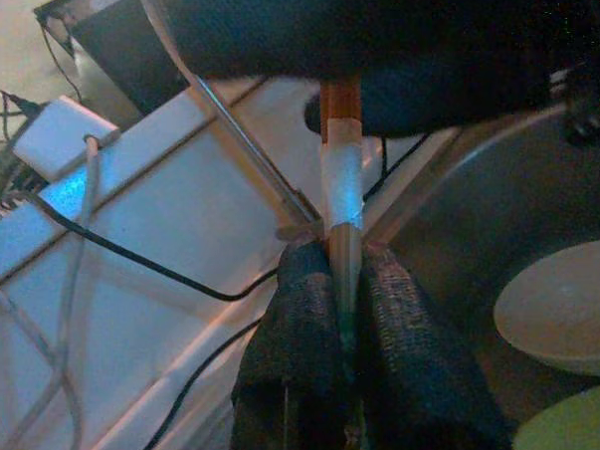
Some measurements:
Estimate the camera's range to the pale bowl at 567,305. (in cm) 37
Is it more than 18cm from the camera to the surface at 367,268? No.
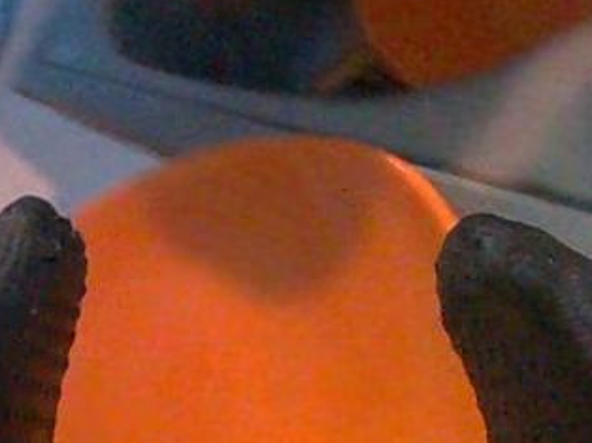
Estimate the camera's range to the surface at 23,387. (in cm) 7
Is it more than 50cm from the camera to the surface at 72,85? No.
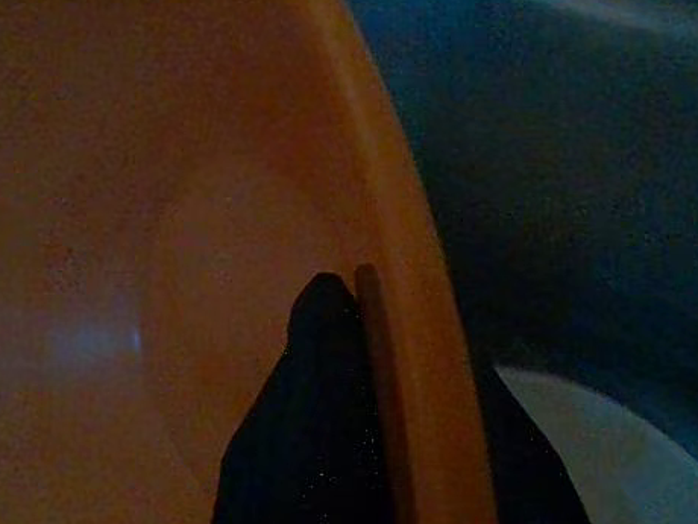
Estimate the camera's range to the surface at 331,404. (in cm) 7
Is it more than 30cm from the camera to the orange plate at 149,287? No.
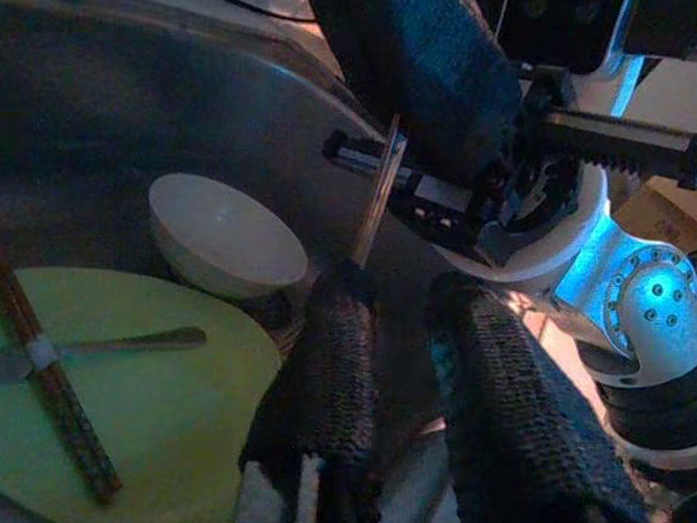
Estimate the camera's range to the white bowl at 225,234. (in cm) 46
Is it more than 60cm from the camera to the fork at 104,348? No.
